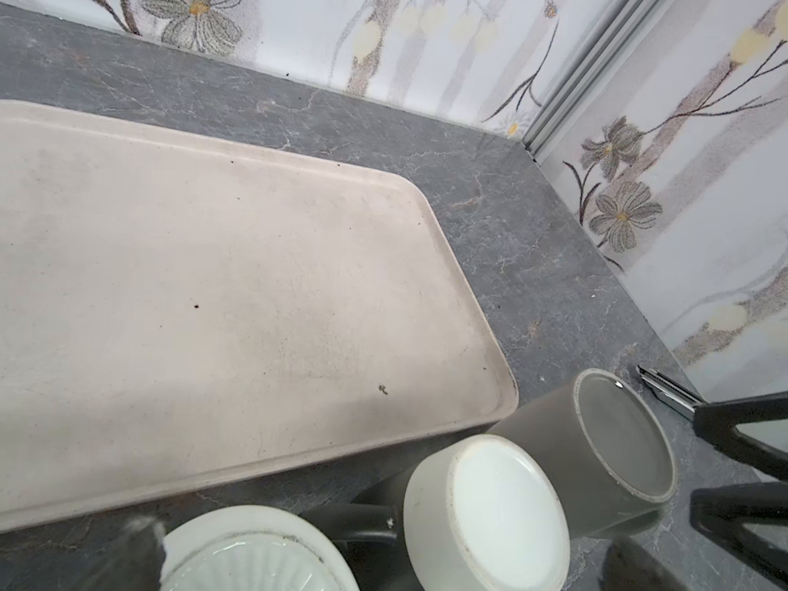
Operator: how far from the mug at x=593, y=435 are the gripper tips right now
I need it in centimeters.
Robot: roughly 19.0 cm
Operator: how far from the beige tray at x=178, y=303 are the gripper tips right now
I need it in centimeters.
Robot: roughly 23.8 cm
